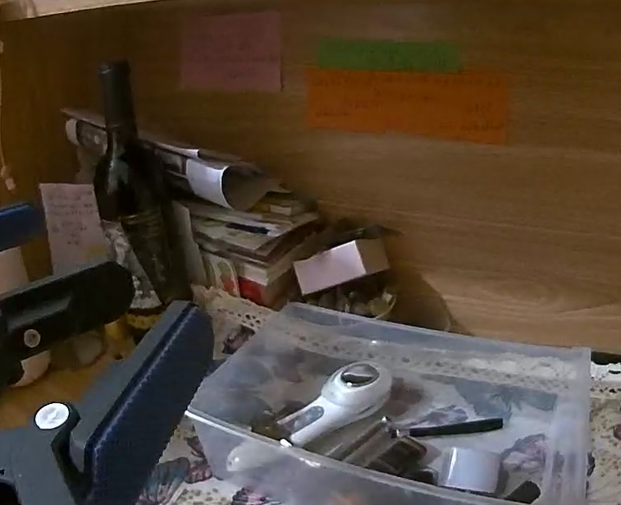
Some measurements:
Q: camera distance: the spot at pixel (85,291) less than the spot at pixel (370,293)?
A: yes
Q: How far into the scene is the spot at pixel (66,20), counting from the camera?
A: It's 49 cm away.
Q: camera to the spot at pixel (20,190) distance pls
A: That's 49 cm.
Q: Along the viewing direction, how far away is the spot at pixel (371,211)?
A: About 53 cm.
